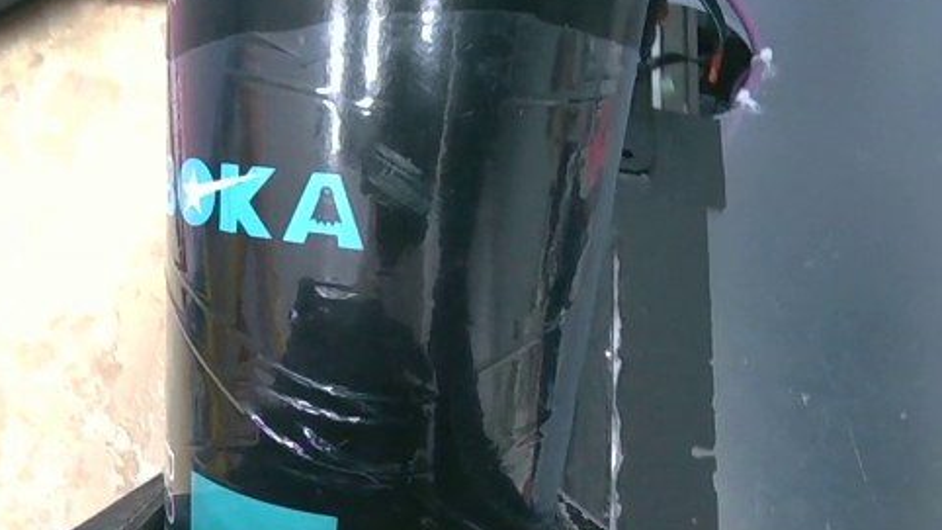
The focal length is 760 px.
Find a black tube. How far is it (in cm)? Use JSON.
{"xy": [405, 69], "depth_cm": 7.7}
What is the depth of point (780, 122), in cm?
45.0
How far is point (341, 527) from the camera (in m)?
0.09
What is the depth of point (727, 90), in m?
0.46
